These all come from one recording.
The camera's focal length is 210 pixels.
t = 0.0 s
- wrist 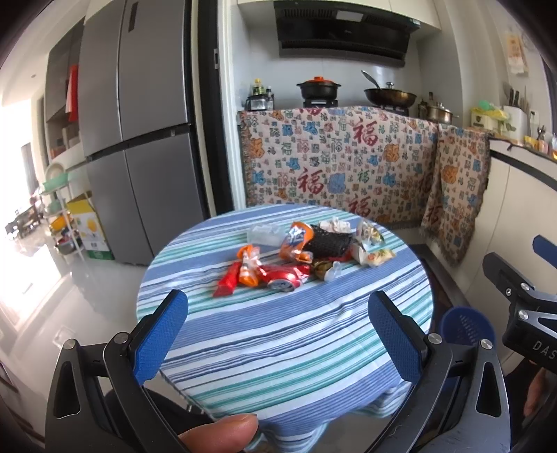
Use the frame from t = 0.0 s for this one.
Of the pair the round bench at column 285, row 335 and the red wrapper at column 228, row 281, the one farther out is the red wrapper.
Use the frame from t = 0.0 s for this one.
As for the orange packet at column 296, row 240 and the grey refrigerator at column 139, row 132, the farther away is the grey refrigerator.
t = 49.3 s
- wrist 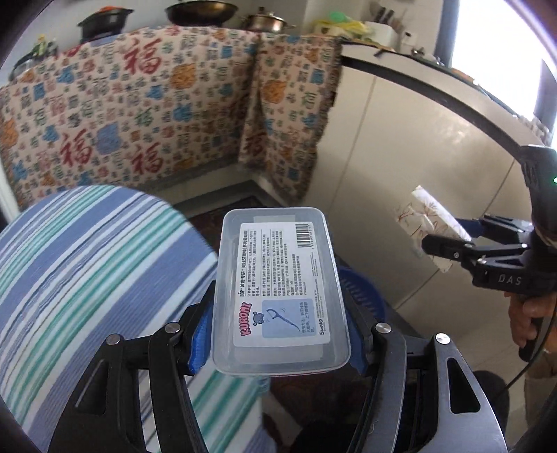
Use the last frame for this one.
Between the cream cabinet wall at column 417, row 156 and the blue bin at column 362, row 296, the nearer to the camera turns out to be the cream cabinet wall.
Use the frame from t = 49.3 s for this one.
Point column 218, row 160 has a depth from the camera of 80cm.
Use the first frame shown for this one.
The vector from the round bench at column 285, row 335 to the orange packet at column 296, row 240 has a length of 17cm.
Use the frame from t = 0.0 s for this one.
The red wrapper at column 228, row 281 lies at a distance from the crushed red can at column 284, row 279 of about 10cm.
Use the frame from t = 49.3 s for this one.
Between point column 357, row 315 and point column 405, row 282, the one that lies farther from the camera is point column 405, row 282.
